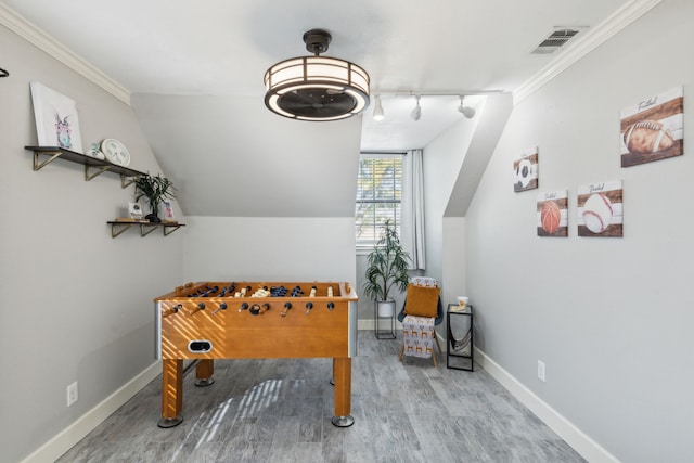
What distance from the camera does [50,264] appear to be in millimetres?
2289

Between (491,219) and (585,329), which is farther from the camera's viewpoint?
(491,219)

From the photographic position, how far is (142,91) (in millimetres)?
3119

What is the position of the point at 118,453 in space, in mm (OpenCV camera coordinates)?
(-1458, 1419, 2326)

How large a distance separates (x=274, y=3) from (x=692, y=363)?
2653 millimetres

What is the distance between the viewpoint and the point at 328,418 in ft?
9.15

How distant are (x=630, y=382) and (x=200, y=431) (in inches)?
108

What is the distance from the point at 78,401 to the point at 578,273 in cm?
348

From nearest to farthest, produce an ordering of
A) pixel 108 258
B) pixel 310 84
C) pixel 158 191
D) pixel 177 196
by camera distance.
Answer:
pixel 310 84 < pixel 108 258 < pixel 158 191 < pixel 177 196

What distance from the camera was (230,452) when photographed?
235cm

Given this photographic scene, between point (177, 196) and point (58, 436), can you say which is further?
point (177, 196)

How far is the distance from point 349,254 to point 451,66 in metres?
2.48

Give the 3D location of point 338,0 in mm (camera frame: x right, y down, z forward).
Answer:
(-41, -1168, 1842)

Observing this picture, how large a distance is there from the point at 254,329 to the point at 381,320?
2864 millimetres

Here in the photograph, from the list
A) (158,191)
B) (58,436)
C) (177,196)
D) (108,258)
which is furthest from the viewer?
(177,196)

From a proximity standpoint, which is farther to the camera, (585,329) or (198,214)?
(198,214)

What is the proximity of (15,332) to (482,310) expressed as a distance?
376 centimetres

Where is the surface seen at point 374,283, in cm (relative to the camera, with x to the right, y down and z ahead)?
(37, 70, 491)

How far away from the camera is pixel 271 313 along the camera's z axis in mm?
2596

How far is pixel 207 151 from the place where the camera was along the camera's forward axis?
3.70 meters

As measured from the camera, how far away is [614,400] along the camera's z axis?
211cm

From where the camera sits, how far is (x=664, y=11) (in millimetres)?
1815

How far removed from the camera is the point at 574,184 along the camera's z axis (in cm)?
245
